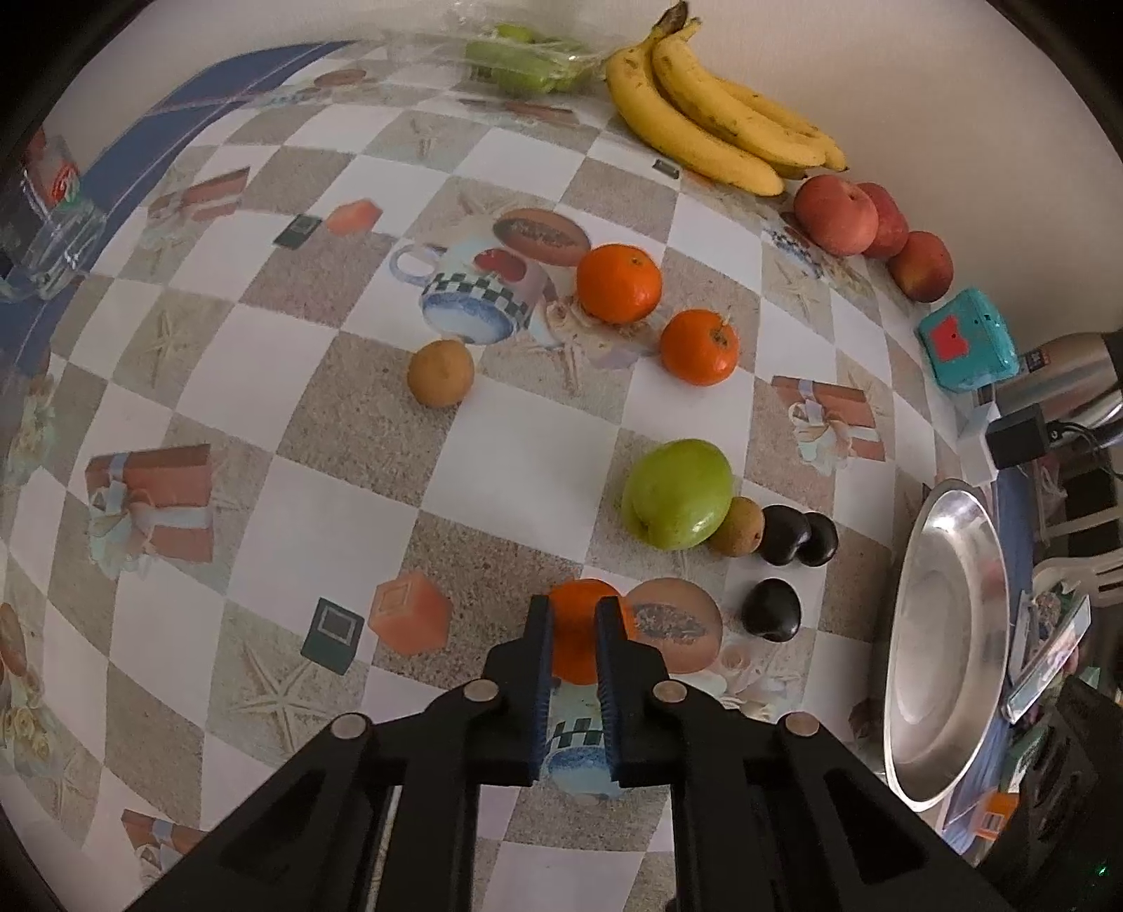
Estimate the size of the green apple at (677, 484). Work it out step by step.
True span: about 4.0 cm
Opposite edges: (677, 440), (677, 549)
Apparent span = 549 - 440 = 109 px
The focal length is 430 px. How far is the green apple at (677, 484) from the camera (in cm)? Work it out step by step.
Depth = focal length * true span / apparent span = 430 * 4.0 / 109 = 15.8 cm
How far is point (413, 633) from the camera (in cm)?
14.5
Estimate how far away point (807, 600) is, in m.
0.193
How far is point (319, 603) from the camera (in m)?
0.138
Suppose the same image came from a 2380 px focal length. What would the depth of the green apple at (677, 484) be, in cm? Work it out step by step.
Depth = focal length * true span / apparent span = 2380 * 4.0 / 109 = 87.3 cm
